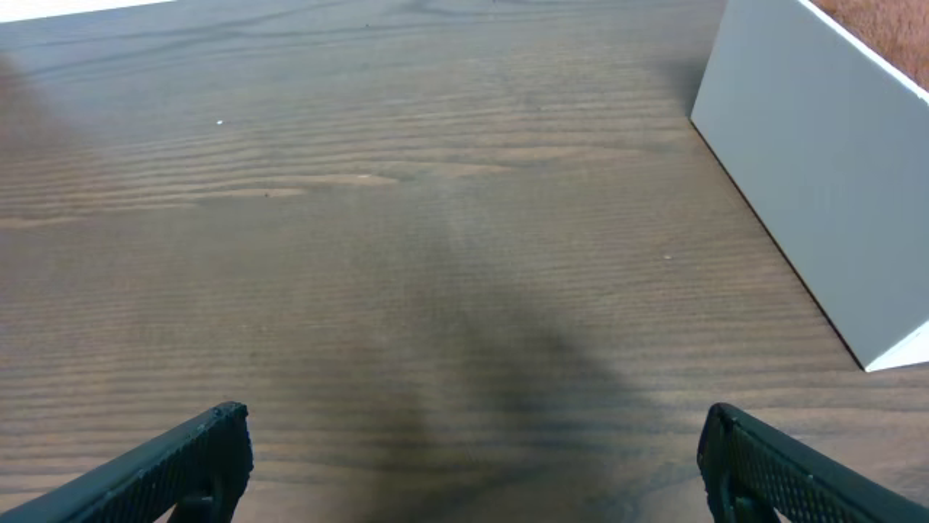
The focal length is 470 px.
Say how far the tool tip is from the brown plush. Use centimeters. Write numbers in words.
twenty-five centimetres

